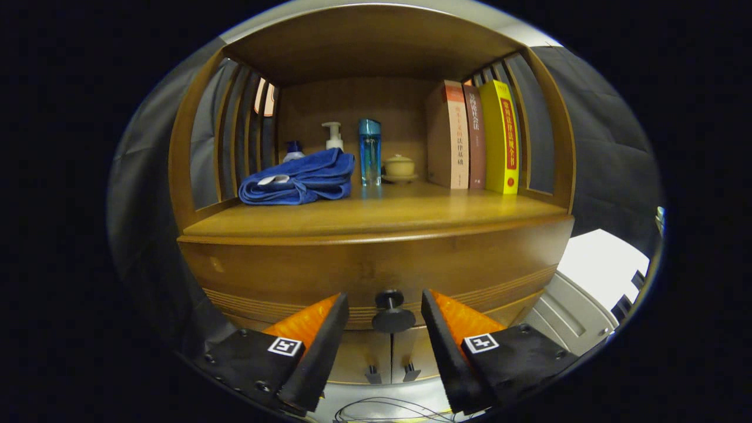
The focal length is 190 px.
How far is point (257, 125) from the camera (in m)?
0.328
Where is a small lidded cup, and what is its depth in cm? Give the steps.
Location: (400, 167)
Edges: (385, 168), (414, 168)
Size in pixels = 414 - 385 = 29 px
True size ≈ 6.8 cm
Distance = focal length · true size / size in pixels = 190 · 6.8 / 29 = 44.6 cm
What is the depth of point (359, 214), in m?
0.203
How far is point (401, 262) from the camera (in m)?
0.171
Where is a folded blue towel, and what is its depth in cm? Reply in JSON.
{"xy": [299, 183], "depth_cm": 24.9}
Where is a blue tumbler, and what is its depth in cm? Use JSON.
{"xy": [370, 151], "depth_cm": 43.5}
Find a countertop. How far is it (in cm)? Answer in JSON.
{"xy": [376, 214], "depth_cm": 20.1}
